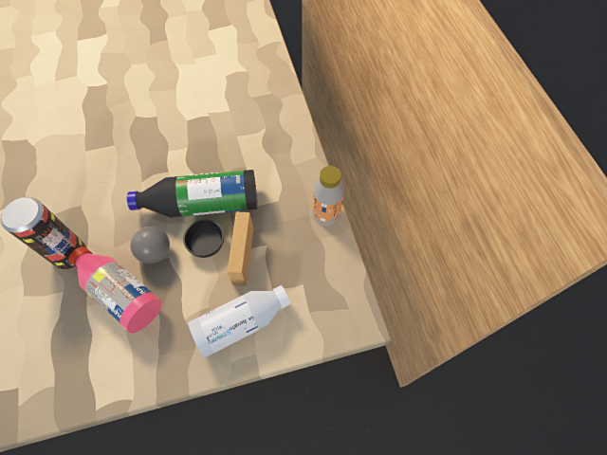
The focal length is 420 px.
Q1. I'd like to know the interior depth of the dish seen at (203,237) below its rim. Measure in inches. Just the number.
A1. 0.7

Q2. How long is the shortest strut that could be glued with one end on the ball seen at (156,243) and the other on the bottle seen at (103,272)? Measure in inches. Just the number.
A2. 0.8

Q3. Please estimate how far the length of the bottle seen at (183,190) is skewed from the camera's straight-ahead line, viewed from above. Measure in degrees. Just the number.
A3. 84

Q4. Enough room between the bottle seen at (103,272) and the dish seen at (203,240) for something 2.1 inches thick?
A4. yes

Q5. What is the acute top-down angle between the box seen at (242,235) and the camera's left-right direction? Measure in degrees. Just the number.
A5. 87

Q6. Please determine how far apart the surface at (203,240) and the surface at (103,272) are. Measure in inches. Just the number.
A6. 5.9

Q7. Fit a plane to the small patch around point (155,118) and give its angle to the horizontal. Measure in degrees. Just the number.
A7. 0

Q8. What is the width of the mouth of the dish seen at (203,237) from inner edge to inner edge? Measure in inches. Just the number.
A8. 2.3

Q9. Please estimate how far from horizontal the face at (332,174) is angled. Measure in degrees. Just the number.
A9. 0

